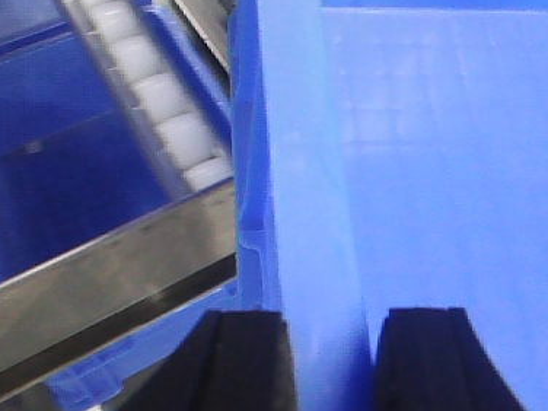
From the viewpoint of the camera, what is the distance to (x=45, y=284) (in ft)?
1.214

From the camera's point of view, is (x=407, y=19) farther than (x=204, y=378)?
Yes

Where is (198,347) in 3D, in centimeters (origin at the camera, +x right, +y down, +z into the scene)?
(-1.0, 2.0, 10.3)

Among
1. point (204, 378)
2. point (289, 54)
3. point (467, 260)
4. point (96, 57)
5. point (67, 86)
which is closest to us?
point (204, 378)

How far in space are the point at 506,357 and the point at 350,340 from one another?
0.220 meters

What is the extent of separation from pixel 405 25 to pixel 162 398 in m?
0.313

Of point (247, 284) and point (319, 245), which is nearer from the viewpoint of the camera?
point (319, 245)

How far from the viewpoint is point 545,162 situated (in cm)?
34.3

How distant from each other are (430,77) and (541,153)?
66mm

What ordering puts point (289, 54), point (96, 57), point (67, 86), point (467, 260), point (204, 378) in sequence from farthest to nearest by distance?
point (67, 86) → point (96, 57) → point (467, 260) → point (289, 54) → point (204, 378)

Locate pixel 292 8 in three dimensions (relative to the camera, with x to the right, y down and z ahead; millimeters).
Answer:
(4, -42, 152)

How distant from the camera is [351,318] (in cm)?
11.3

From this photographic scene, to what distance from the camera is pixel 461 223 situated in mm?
321

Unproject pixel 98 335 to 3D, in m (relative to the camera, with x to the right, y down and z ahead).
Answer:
(-0.098, 0.073, 0.423)

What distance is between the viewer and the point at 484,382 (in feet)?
0.305

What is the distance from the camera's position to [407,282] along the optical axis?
28.9 centimetres

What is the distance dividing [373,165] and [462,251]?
60 millimetres

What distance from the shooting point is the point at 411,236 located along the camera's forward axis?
0.318 metres

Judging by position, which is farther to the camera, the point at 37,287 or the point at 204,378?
the point at 37,287

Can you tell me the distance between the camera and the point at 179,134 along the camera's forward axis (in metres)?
0.421

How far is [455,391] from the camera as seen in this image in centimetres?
9.3

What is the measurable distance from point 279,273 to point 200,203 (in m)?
0.268

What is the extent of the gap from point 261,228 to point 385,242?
7.7 centimetres
